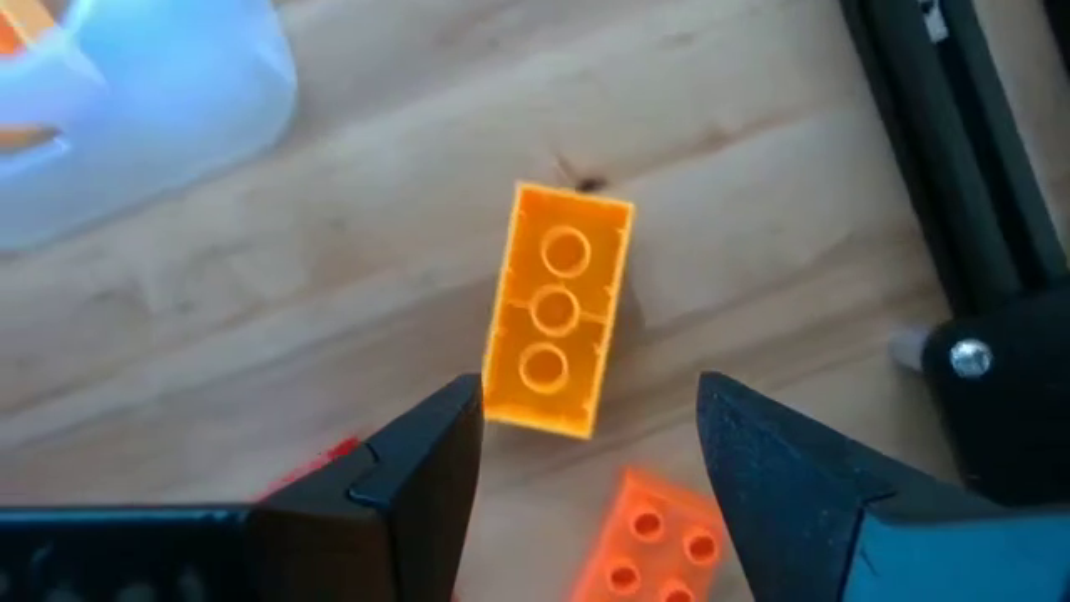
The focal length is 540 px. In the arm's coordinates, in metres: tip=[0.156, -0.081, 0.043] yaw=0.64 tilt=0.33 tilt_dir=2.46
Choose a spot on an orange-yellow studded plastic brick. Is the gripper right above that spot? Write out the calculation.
Orange-yellow studded plastic brick: at (557, 311)
Spot straight below the gripper: (598, 365)
Gap right in the image ≈ -0.011 m
Gap up in the image ≈ 0.016 m
Image right, in the arm's axes = (cos(yaw), sin(yaw)) = (cos(0.64), sin(0.64)) = (0.802, 0.597)
Image up, in the arm's axes = (-sin(yaw), cos(yaw)) = (-0.597, 0.802)
Move = gap right × image right + gap up × image up = -0.011 × (0.802, 0.597) + 0.016 × (-0.597, 0.802) = (-0.018, 0.006) m
Target = tip + move = (0.156, -0.081) + (-0.018, 0.006) = (0.138, -0.075) m
Length of the move = √((-0.018)² + 0.006²) = 0.019 m
Lined up (within 0.02 m)? 0.019 < 0.02, so yes
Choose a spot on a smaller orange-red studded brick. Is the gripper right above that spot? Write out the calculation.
Smaller orange-red studded brick: at (652, 532)
Spot straight below the gripper: (598, 365)
Gap right in the image ≈ 0.015 m
Gap up in the image ≈ -0.046 m
Image right, in the arm's axes = (cos(yaw), sin(yaw)) = (cos(0.64), sin(0.64)) = (0.802, 0.597)
Image up, in the arm's axes = (-sin(yaw), cos(yaw)) = (-0.597, 0.802)
Move = gap right × image right + gap up × image up = 0.015 × (0.802, 0.597) + (-0.046) × (-0.597, 0.802) = (0.039, -0.028) m
Target = tip + move = (0.156, -0.081) + (0.039, -0.028) = (0.195, -0.109) m
Length of the move = √(0.039² + (-0.028)²) = 0.048 m
Lined up (within 0.02 m)? 0.048 ≥ 0.02, so no
